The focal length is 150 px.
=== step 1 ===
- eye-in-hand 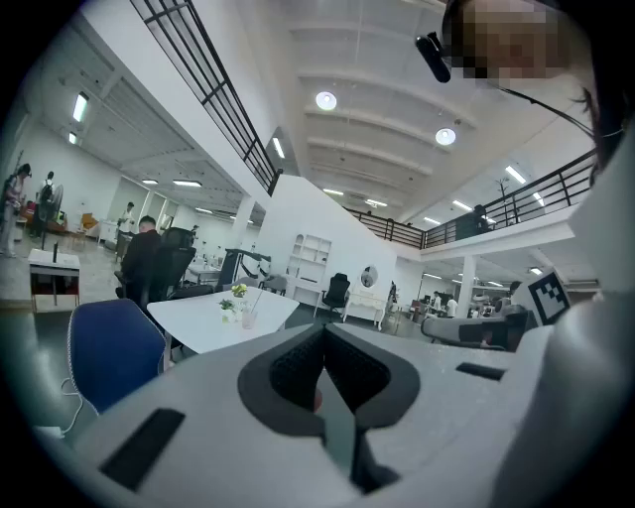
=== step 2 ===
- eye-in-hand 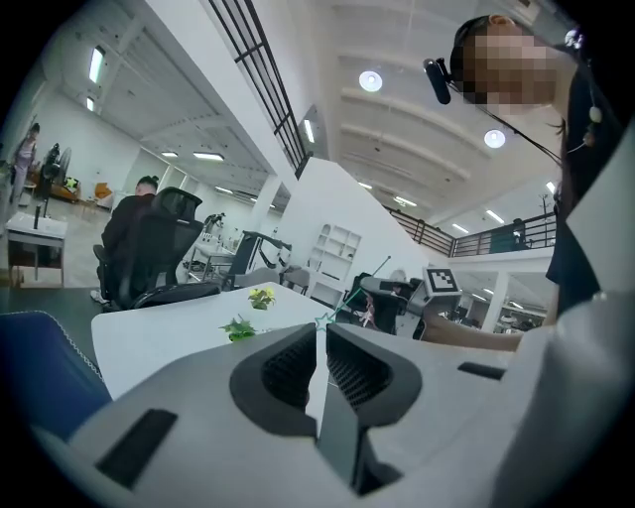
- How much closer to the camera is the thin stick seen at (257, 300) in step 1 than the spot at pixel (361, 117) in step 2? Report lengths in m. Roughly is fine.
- 2.9 m
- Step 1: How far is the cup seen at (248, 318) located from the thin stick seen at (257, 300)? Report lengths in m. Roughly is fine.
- 0.5 m
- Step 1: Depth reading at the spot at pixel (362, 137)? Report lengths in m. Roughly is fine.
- 4.7 m
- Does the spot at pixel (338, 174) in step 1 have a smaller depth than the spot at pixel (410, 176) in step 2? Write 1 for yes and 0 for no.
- 0
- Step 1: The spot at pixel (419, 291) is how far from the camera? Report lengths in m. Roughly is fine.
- 6.1 m
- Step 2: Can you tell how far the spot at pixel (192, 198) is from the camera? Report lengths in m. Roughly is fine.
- 0.7 m
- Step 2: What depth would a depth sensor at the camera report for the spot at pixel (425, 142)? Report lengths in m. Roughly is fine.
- 3.9 m
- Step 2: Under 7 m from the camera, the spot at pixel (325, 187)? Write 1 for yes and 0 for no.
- 1
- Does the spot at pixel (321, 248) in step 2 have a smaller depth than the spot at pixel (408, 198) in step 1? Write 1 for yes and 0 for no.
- 1
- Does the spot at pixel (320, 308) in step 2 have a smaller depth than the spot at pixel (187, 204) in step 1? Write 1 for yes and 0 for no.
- 1
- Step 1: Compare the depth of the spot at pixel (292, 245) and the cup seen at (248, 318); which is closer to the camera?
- the cup seen at (248, 318)
